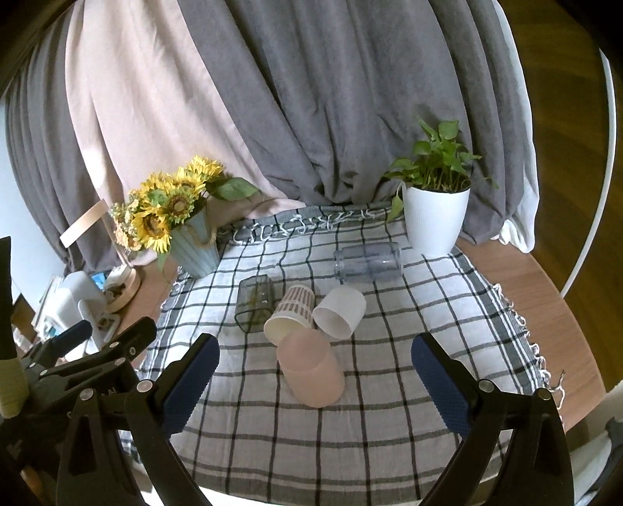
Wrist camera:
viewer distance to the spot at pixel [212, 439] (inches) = 9.9
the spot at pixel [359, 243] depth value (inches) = 21.2
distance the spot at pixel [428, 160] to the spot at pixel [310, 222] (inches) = 13.0
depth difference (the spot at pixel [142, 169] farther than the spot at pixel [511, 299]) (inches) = 5.3
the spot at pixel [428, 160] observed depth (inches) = 14.3
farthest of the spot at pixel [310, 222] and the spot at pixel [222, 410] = spot at pixel [310, 222]
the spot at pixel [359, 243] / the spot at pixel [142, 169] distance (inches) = 23.2
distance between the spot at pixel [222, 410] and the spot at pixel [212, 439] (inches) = 2.1
